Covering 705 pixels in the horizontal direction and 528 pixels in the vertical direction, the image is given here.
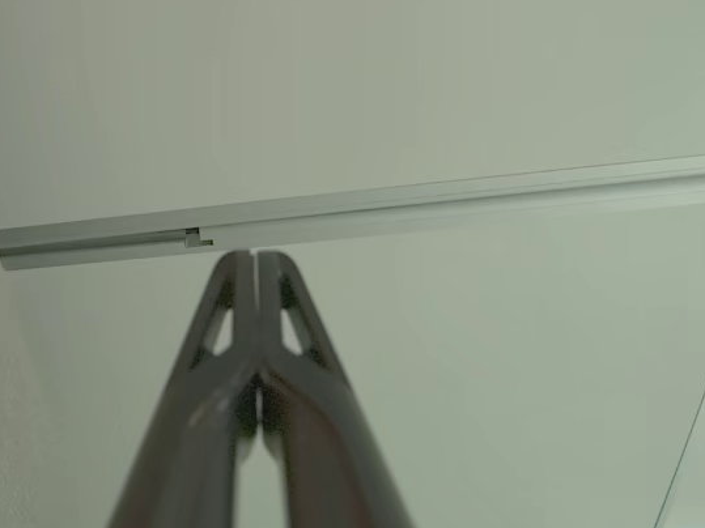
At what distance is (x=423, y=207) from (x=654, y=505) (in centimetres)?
70.1

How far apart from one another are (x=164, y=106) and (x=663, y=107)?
538 mm

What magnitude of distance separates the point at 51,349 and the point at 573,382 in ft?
2.31

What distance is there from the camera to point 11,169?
2.179ft

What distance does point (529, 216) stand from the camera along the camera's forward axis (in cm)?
76.7

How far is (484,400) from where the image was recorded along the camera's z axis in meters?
0.92

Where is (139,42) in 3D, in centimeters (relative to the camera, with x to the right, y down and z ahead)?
(-21.5, -22.5, 61.8)

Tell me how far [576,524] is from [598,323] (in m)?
0.42

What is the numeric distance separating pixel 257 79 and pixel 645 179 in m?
0.46

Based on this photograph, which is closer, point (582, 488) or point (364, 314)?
point (364, 314)

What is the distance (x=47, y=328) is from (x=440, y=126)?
545mm

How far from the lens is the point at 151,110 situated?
0.66 metres

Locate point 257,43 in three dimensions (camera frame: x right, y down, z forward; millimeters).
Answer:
(-97, -226, 640)

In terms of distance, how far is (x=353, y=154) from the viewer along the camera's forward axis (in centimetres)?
72.8

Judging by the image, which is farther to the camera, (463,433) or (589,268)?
(463,433)

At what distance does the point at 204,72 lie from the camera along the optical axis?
2.126 ft

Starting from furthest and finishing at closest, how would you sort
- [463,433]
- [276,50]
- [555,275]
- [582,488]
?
[582,488], [463,433], [555,275], [276,50]

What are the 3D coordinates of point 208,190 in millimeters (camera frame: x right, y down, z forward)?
(-167, -85, 728)

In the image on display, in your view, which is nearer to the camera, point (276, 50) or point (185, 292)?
point (276, 50)

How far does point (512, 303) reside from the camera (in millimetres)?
841

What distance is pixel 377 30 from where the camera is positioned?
25.45 inches

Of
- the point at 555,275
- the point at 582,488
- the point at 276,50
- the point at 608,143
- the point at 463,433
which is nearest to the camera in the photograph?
the point at 276,50

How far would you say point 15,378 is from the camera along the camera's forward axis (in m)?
0.40
